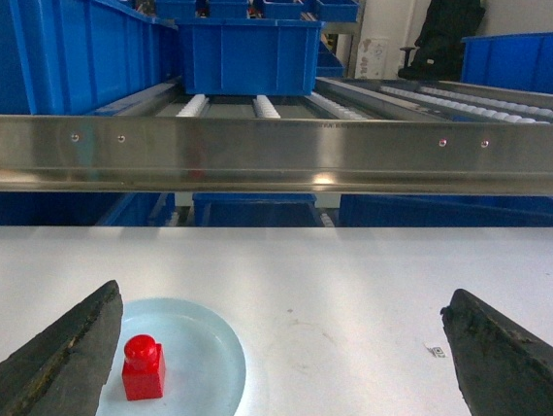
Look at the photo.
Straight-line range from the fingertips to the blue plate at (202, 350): 32 cm.
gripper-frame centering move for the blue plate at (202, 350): Left 6 cm and down 25 cm.
